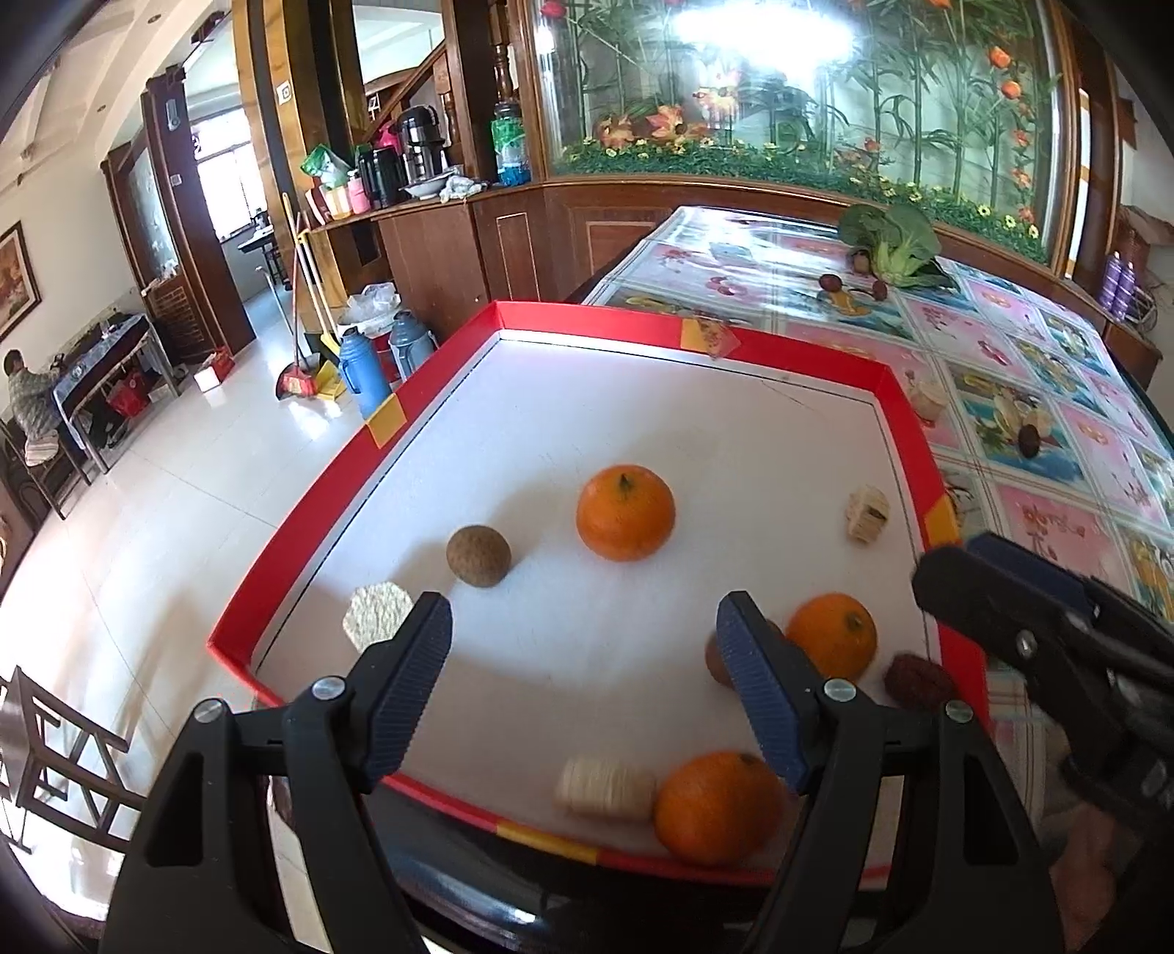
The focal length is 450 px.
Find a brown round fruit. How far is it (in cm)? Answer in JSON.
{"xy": [478, 555], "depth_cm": 14.8}
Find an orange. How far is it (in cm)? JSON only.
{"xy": [625, 514], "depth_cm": 14.5}
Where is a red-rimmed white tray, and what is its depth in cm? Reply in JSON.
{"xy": [577, 657], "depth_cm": 13.8}
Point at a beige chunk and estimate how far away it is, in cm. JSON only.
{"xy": [593, 787], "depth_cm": 9.5}
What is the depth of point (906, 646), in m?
0.129
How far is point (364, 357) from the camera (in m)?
1.408
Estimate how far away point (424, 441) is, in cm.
21.8
